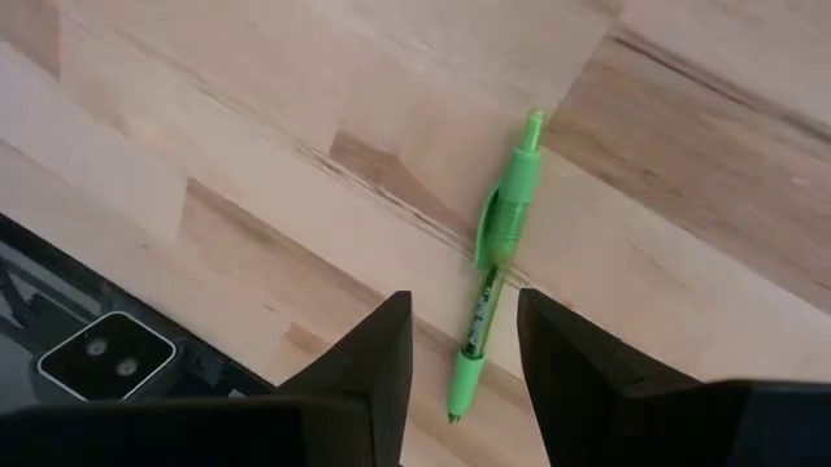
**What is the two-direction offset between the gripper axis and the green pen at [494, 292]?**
right by 16 mm, down by 21 mm

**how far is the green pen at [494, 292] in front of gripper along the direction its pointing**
46 mm

